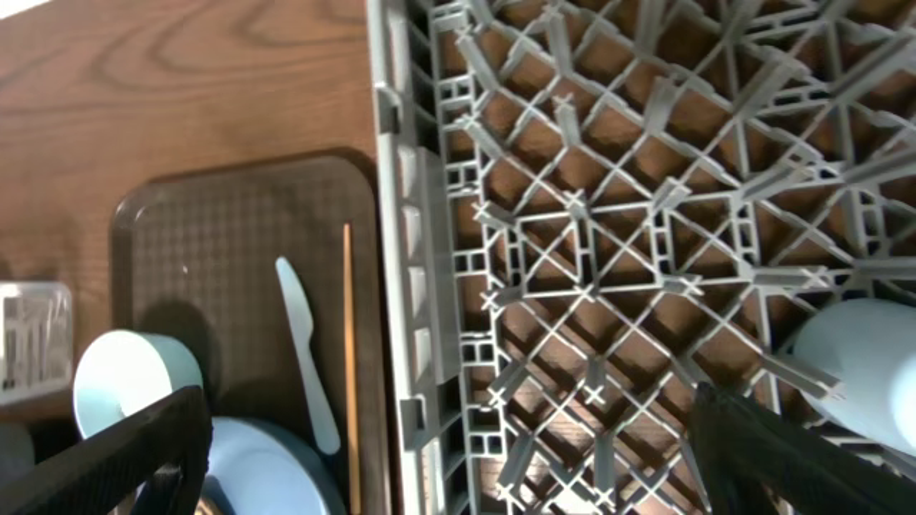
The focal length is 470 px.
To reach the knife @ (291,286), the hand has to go left.
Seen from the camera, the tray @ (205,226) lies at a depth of 44.1 centimetres.
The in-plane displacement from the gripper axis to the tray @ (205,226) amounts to 23.9 centimetres left and 8.7 centimetres down.
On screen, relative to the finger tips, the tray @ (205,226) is higher.
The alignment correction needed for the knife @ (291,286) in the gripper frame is 14.3 centimetres left and 12.2 centimetres down.
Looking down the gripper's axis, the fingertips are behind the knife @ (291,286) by 28.3 centimetres.
